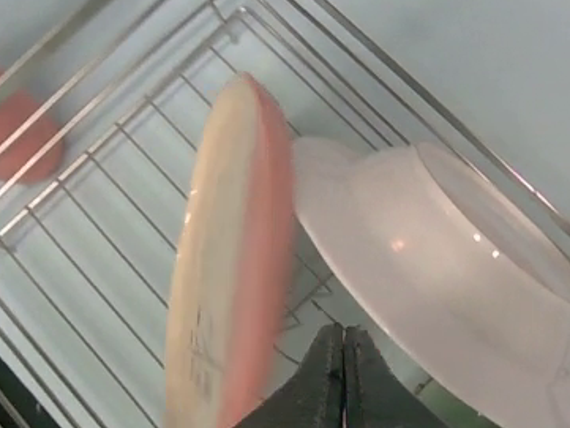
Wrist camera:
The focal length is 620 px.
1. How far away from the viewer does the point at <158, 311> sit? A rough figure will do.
The point at <158, 311> has a depth from the camera of 470 mm.
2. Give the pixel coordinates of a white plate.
<446, 277>
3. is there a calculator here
no
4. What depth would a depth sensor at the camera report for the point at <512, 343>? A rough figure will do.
Along the camera's viewing axis, the point at <512, 343> is 254 mm out.
